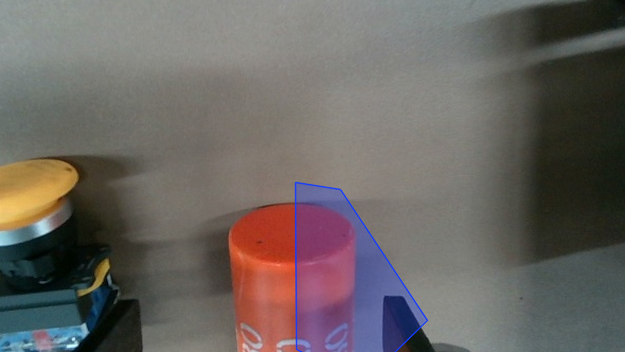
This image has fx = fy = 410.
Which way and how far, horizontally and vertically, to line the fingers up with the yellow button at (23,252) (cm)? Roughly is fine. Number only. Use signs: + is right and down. -8, -3
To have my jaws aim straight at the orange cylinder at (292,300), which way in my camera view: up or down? up
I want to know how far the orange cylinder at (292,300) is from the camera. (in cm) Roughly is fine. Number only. 13
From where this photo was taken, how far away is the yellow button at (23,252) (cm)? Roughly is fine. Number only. 13
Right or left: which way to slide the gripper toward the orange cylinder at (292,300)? right
